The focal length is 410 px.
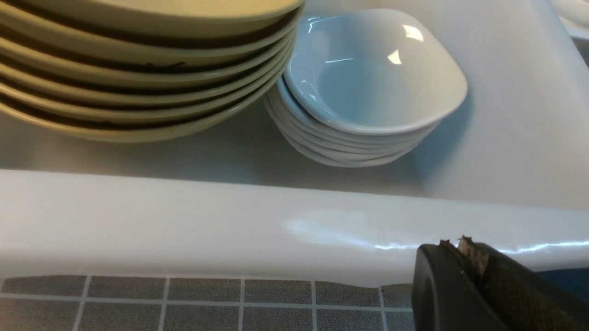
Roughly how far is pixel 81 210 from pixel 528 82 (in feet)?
0.842

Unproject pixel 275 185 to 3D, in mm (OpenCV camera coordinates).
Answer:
(-16, 12, 334)

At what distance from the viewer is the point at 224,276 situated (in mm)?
148

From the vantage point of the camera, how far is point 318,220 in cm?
15.5

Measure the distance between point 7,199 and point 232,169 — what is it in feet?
0.661

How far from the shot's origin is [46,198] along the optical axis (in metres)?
0.140

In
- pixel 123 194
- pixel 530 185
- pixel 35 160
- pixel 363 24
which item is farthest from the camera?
pixel 363 24

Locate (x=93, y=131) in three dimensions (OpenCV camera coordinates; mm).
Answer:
(-110, -21, 226)

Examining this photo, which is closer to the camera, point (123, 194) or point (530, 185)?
point (123, 194)

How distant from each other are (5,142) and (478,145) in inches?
13.59

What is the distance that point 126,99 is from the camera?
213mm

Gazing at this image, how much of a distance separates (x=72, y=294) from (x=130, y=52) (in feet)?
0.536

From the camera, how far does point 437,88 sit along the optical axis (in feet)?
1.016

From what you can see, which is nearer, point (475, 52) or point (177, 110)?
point (177, 110)

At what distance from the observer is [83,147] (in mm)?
319

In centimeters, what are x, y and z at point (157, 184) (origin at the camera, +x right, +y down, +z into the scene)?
(-5.0, 0.5, 15.0)

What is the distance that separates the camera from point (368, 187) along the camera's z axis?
35.0 cm

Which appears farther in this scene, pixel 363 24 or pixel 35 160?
pixel 363 24

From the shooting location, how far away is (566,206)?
0.223m

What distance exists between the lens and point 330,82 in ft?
1.078

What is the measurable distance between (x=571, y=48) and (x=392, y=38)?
0.443 ft

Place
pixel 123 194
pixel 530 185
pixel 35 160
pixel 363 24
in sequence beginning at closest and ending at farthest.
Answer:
pixel 123 194, pixel 530 185, pixel 35 160, pixel 363 24

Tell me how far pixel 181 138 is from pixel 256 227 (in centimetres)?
21.2
